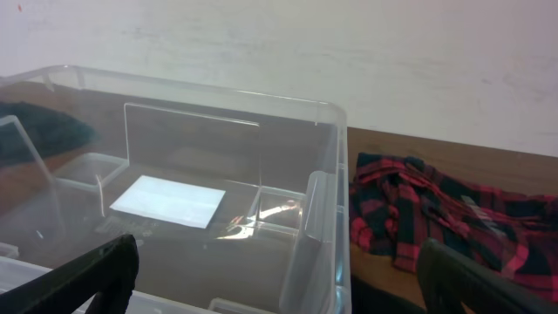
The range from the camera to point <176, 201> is 0.349 m.
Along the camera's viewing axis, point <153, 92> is 0.363 m out.
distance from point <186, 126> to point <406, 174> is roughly 0.288 m
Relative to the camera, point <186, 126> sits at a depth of 0.370 m.
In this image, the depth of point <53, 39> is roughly 0.617 m.
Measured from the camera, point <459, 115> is 0.556 m away.
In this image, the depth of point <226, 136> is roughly 0.363 m.
